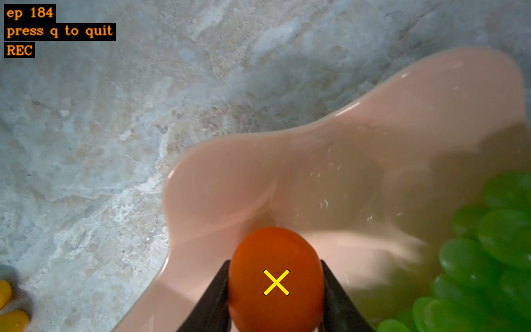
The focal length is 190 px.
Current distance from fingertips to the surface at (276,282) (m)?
The gap from the gripper tips to the surface at (276,282) is around 0.025 m.
